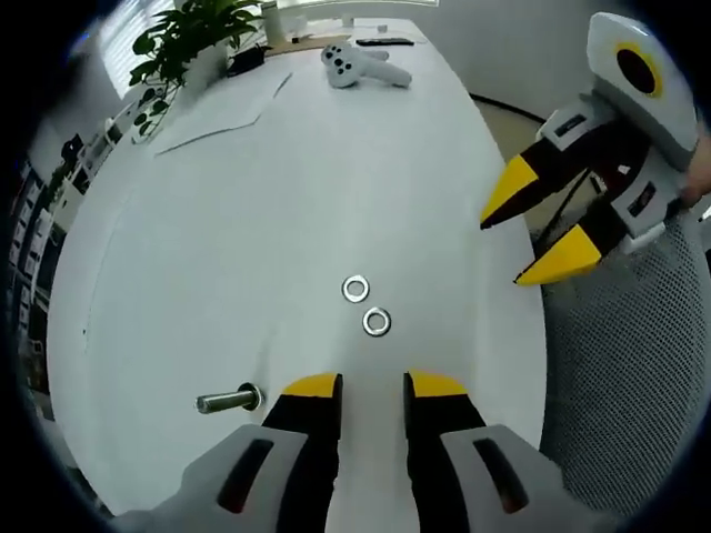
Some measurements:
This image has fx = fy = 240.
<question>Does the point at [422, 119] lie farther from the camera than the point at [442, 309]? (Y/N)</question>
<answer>Y</answer>
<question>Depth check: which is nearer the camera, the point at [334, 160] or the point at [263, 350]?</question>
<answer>the point at [263, 350]</answer>
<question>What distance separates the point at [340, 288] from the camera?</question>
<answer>16.8 centimeters</answer>
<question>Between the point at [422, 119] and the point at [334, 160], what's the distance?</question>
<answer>13.4 centimeters</answer>
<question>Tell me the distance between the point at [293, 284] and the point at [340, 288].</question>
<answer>3.6 centimeters</answer>
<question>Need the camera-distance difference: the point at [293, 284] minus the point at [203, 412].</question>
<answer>9.2 centimeters</answer>
